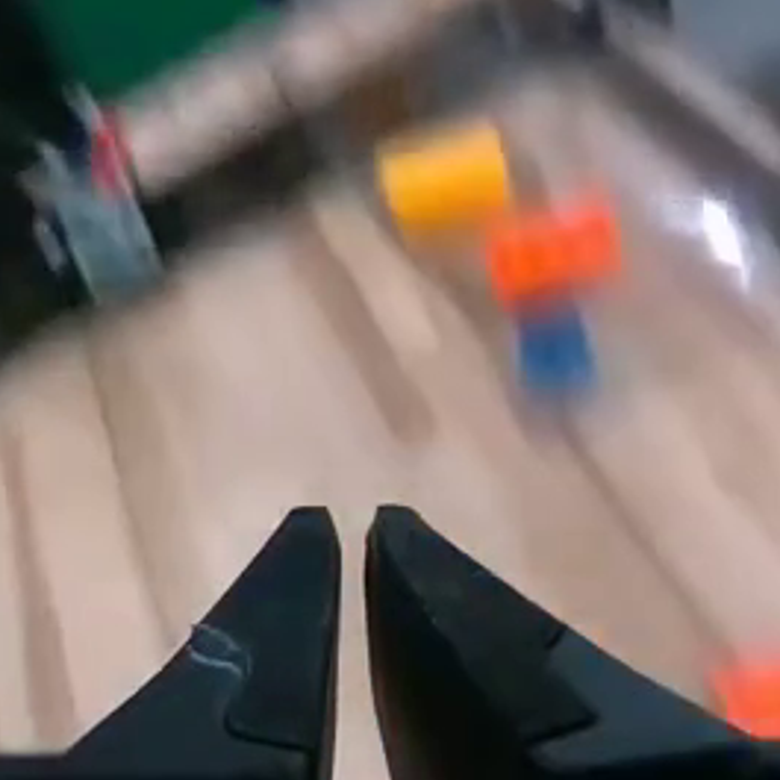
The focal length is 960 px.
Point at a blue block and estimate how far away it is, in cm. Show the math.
Position in the image: (551, 328)
Edges: (556, 307), (556, 395)
Size in pixels = 395 - 307 = 88 px
Real size: about 4.5 cm
Distance = focal length * real size / size in pixels = 960 * 4.5 / 88 = 49.1 cm
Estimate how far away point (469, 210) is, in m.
0.53
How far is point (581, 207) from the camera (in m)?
0.51
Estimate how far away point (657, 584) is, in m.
0.39
